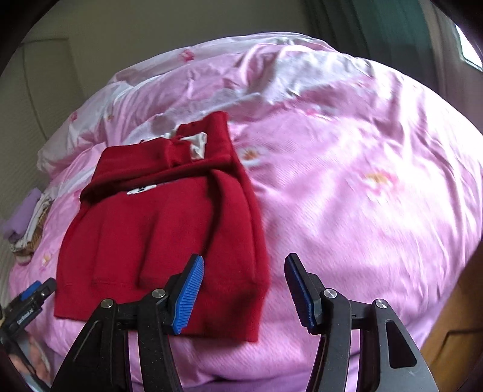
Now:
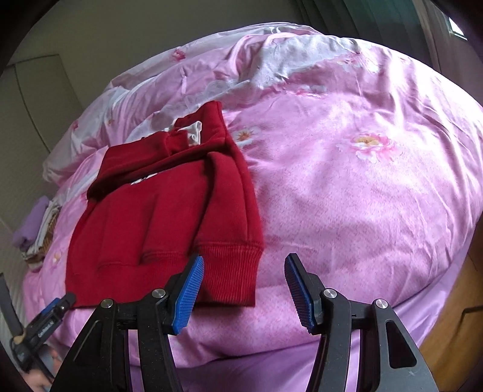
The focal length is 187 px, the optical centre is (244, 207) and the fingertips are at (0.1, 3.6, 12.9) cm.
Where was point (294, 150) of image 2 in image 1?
[304, 180]
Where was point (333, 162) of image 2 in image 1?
[343, 199]
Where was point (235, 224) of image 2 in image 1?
[243, 262]
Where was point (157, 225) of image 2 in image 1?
[158, 249]
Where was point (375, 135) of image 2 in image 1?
[385, 171]
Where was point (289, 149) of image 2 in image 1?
[298, 177]
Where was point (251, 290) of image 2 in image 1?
[254, 324]
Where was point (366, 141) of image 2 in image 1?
[376, 178]
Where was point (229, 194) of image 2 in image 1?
[235, 224]
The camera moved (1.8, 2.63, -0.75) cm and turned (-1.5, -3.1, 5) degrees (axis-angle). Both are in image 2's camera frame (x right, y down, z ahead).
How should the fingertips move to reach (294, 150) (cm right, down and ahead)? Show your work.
Same point in image 1: (304, 180)
Lens distortion: too large to triangulate
Depth by eye ≈ 22.4 cm
Right of the camera ≈ 6.4 cm
Down from the camera ≈ -7.2 cm
Offset = (right, down, depth) − fingertips = (6.4, -7.2, 22.4) − (0.1, 3.6, 12.9) = (6.3, -10.8, 9.5) cm
Between the fingers? no
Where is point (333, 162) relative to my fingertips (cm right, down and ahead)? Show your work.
Same point in image 1: (343, 199)
Lens distortion: too large to triangulate
Depth by eye ≈ 17.7 cm
Right of the camera ≈ 9.4 cm
Down from the camera ≈ -4.8 cm
Offset = (right, down, depth) − fingertips = (9.4, -4.8, 17.7) − (0.1, 3.6, 12.9) = (9.3, -8.4, 4.8) cm
Between the fingers? no
